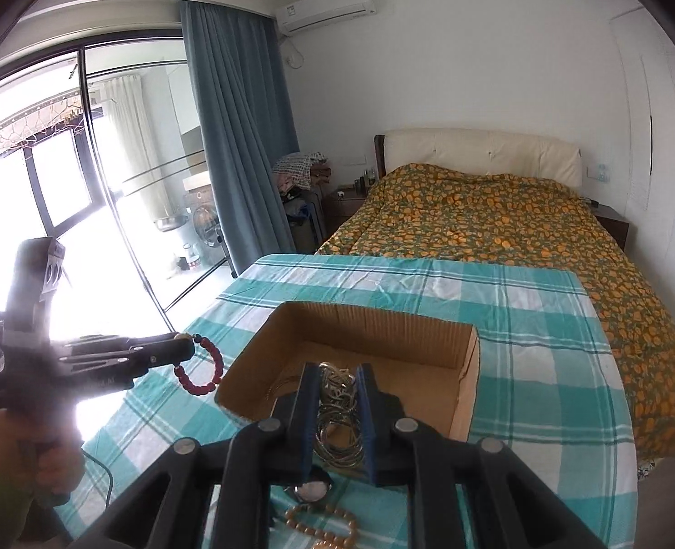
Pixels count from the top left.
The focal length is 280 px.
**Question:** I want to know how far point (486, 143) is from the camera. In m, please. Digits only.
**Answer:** 1.74

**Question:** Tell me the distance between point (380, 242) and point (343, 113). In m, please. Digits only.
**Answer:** 1.51

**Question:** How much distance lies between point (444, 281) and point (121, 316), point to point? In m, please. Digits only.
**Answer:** 2.98

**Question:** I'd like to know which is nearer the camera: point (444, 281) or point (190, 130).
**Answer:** point (444, 281)

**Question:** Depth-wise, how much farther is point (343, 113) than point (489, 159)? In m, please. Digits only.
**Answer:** 0.45

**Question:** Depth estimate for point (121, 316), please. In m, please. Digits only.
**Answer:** 2.22

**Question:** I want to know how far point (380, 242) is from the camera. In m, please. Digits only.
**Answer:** 1.45

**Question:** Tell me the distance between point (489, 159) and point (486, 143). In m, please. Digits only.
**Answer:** 0.13

